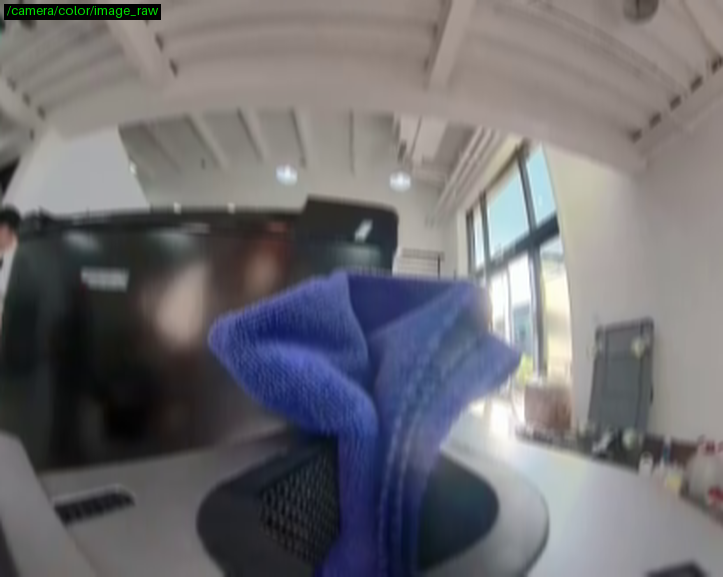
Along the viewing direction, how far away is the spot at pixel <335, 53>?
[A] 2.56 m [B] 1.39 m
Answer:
B
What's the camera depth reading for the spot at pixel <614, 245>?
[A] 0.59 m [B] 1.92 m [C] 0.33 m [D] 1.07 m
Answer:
B
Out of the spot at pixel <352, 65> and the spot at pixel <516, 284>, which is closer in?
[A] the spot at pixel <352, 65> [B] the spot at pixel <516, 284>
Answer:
A
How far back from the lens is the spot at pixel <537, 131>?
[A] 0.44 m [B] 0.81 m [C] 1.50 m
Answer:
C
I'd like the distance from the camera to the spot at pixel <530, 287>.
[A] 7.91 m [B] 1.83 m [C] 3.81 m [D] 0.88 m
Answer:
C
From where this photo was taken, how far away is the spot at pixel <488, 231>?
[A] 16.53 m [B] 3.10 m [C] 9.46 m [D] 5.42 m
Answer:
D
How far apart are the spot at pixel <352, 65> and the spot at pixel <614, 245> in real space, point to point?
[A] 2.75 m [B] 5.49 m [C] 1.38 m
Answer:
A
